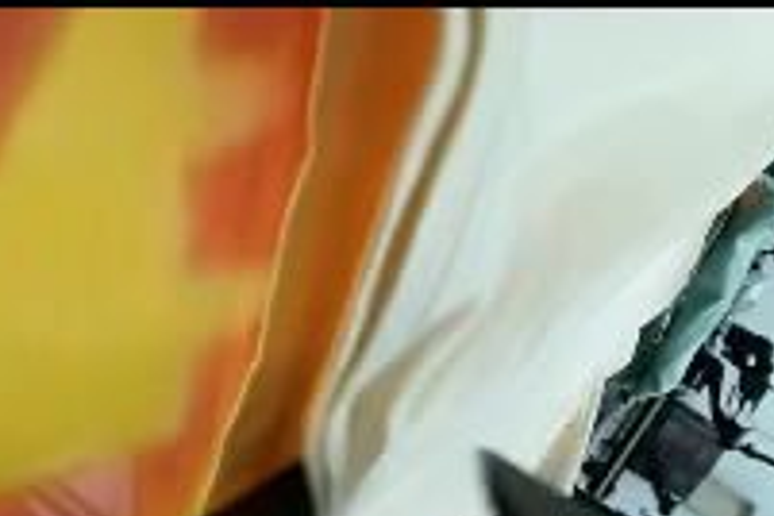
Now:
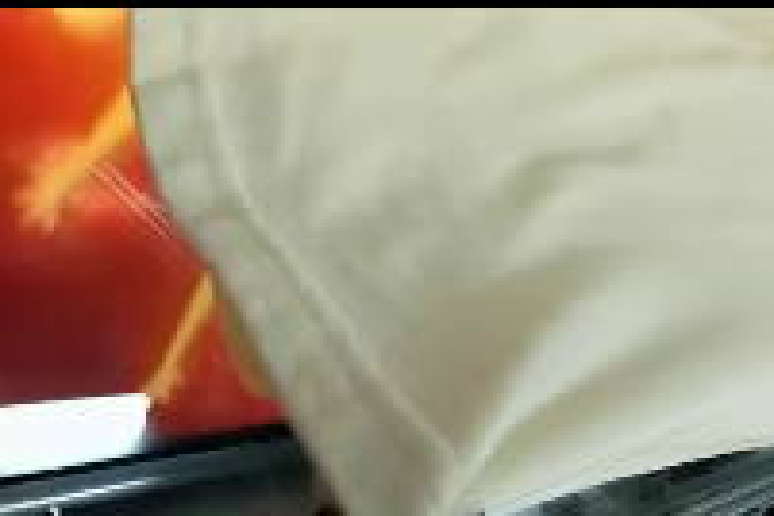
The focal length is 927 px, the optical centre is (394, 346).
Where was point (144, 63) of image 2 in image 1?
out of view
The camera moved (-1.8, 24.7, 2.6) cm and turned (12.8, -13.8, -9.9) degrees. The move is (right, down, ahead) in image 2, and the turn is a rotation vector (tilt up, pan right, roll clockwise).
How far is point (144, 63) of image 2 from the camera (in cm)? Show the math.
In image 1: out of view, so can't triangulate
Depth by eye ≈ 20.0 cm
